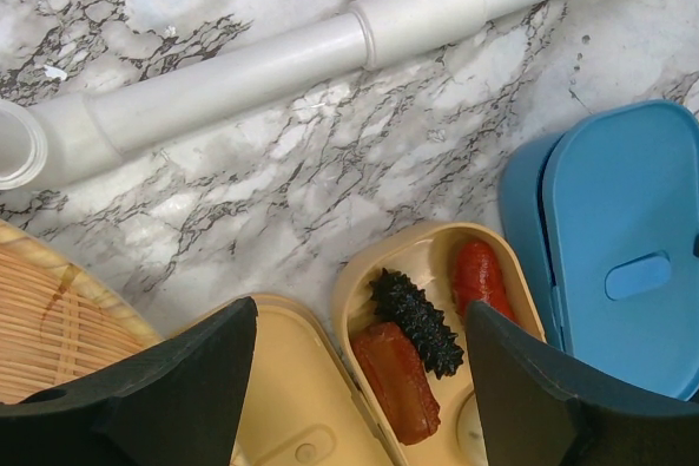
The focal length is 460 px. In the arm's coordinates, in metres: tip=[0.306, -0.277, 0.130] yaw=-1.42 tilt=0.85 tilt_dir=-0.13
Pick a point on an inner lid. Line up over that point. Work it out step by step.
Inner lid: pixel (625, 181)
Where the gripper would land: (307, 273)
Error right in the image ≈ 0.168 m
Error up in the image ≈ 0.050 m
Image right, in the arm's axes = (cos(yaw), sin(yaw)) = (cos(-1.42), sin(-1.42)) = (0.150, -0.989)
Image up, in the arm's axes = (-sin(yaw), cos(yaw)) = (0.989, 0.150)
Move = error right × image right + error up × image up = 0.168 × (0.150, -0.989) + 0.050 × (0.989, 0.150) = (0.075, -0.159) m
Target = tip + move = (0.306, -0.277) + (0.075, -0.159) = (0.381, -0.436) m
Length of the move = √(0.075² + (-0.159)²) = 0.176 m
Already lined up (within 0.02 m)? 0.176 ≥ 0.02, so no
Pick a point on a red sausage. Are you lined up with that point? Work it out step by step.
Red sausage: pixel (477, 279)
Where the gripper would land: (307, 273)
Error right in the image ≈ 0.088 m
Error up in the image ≈ -0.003 m
Image right, in the arm's axes = (cos(yaw), sin(yaw)) = (cos(-1.42), sin(-1.42)) = (0.150, -0.989)
Image up, in the arm's axes = (-sin(yaw), cos(yaw)) = (0.989, 0.150)
Move = error right × image right + error up × image up = 0.088 × (0.150, -0.989) + (-0.003) × (0.989, 0.150) = (0.010, -0.087) m
Target = tip + move = (0.306, -0.277) + (0.010, -0.087) = (0.316, -0.364) m
Length of the move = √(0.010² + (-0.087)²) = 0.088 m
Lined up (within 0.02 m)? 0.088 ≥ 0.02, so no
